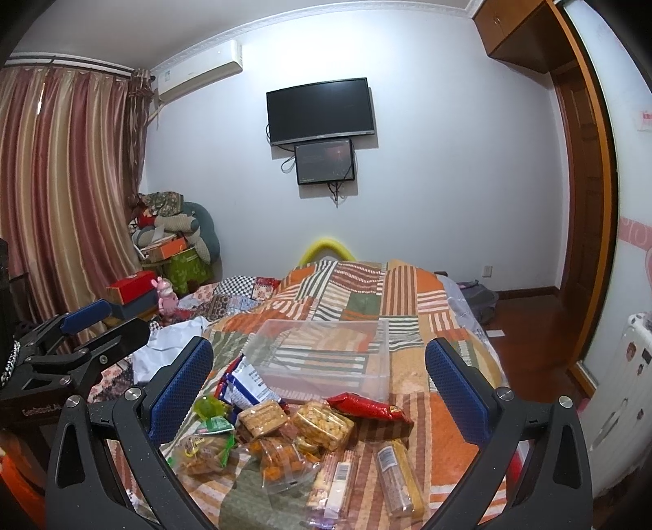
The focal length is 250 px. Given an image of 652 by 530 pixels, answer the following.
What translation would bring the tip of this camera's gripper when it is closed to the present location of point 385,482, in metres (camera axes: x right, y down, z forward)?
(0.074, 0.202, 0.073)

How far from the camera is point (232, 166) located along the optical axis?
1764 millimetres

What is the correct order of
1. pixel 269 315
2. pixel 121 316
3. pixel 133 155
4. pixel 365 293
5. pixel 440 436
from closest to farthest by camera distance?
pixel 440 436
pixel 269 315
pixel 365 293
pixel 121 316
pixel 133 155

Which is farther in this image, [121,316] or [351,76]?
[351,76]

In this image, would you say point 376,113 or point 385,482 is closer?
point 385,482

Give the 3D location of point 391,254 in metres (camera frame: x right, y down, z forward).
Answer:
(0.531, -0.122, 1.786)

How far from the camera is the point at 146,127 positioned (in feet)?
5.620

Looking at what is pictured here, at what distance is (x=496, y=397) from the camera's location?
6.2 centimetres

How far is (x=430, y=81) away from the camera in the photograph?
51.15 inches

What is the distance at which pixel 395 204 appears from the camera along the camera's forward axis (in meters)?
1.659

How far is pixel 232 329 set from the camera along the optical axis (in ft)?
2.012

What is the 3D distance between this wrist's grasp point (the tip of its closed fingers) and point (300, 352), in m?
0.422

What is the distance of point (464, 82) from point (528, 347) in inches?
74.42

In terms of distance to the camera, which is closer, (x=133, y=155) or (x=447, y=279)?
(x=447, y=279)

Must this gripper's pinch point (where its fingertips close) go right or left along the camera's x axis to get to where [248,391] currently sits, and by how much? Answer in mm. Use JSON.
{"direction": "left", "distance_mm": 104}

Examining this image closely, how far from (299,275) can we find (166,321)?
730 mm

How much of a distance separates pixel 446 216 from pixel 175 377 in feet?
6.121

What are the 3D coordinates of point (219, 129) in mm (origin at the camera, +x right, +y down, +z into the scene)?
(-799, -1129, 1680)

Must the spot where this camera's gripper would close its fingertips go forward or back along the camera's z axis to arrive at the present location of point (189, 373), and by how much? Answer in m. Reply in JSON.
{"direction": "back", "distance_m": 0.042}

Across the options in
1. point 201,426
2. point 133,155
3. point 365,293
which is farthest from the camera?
point 133,155

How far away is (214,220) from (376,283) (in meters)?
1.551

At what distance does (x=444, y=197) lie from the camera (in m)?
1.574

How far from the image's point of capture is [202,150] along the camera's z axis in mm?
1756

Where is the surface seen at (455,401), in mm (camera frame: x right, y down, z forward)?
(54, 52, 80)

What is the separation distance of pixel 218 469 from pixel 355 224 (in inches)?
66.18

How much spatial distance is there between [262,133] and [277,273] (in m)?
1.095

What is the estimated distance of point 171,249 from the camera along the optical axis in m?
1.587
